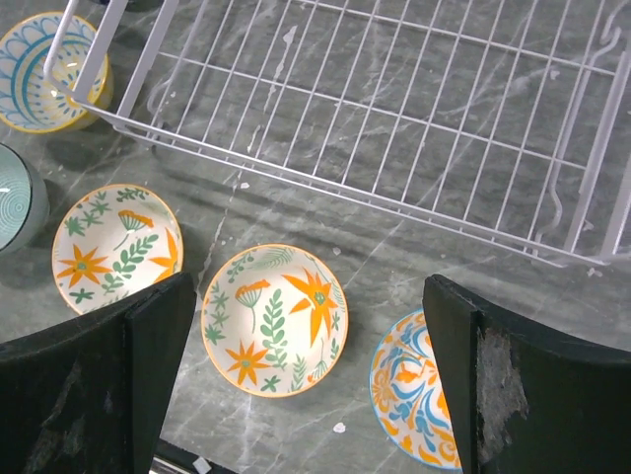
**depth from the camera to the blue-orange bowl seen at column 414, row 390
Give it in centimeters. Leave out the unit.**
33.6

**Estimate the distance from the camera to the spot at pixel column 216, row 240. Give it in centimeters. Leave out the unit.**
38.2

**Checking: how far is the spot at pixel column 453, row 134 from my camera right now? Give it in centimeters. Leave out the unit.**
37.0

